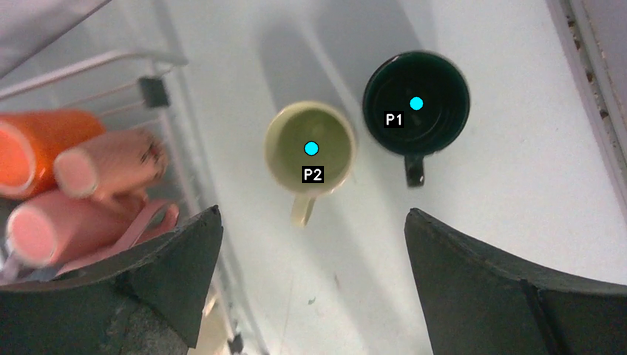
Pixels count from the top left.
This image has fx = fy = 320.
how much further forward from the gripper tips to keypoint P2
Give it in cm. 18.2 centimeters.
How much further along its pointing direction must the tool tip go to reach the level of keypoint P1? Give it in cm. 19.7 centimeters.
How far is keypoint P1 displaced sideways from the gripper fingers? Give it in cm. Right by 11.0 centimeters.
